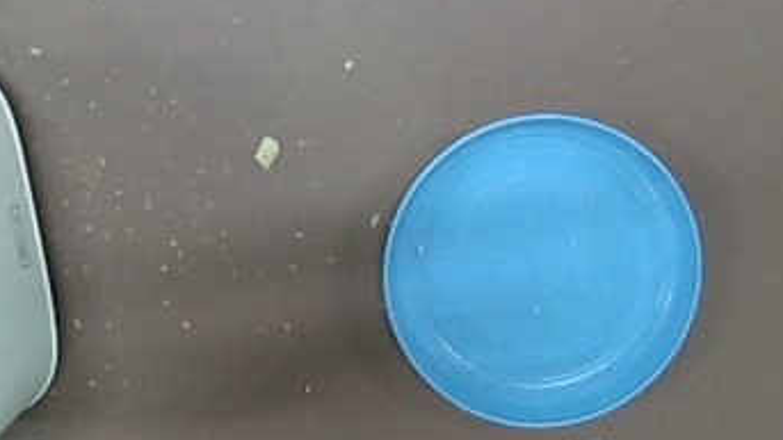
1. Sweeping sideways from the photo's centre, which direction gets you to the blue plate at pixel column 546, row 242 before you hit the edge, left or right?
right
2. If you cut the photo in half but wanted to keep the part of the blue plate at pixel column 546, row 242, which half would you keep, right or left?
right
